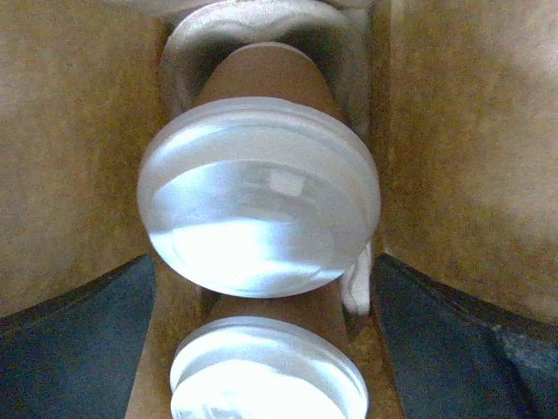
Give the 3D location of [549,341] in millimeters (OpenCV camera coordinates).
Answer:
(44, 22, 62)

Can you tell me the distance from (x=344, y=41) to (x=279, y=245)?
13.7 cm

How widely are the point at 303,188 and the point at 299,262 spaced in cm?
2.8

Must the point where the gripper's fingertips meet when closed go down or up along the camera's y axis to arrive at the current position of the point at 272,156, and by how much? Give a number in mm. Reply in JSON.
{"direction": "up", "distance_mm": 35}

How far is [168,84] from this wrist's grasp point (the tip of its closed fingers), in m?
0.119

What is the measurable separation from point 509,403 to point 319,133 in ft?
0.247

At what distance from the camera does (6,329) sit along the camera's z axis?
0.237 feet

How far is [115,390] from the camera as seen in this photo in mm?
107

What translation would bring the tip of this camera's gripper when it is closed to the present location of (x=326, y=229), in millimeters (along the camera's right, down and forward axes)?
(21, -14, -32)

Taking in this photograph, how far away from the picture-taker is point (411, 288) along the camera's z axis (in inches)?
4.36

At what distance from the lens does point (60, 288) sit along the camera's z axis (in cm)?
13.0

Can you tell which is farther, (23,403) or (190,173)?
(190,173)

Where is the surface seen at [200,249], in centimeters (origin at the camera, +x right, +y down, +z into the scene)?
(-2.6, 1.3, 12.3)

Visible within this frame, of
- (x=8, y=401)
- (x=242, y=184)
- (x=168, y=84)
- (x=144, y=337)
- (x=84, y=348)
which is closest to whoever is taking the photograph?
(x=8, y=401)

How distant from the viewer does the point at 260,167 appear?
0.349 ft

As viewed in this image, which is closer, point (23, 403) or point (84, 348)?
point (23, 403)

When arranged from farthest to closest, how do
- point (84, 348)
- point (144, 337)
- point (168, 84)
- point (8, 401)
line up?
point (168, 84) > point (144, 337) > point (84, 348) > point (8, 401)

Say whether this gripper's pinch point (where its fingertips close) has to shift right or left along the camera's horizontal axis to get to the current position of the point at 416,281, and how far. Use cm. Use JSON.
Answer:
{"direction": "right", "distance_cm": 4.6}

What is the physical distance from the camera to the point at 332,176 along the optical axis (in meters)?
0.109

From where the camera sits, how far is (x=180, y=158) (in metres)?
0.110

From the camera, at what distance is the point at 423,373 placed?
102 millimetres

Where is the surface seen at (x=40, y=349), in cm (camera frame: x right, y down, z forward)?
(-4.7, 2.8, 7.2)

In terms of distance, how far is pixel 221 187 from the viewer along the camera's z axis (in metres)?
0.110

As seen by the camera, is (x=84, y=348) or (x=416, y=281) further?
(x=416, y=281)

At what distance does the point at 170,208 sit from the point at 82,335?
43 millimetres

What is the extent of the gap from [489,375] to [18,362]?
0.087 metres
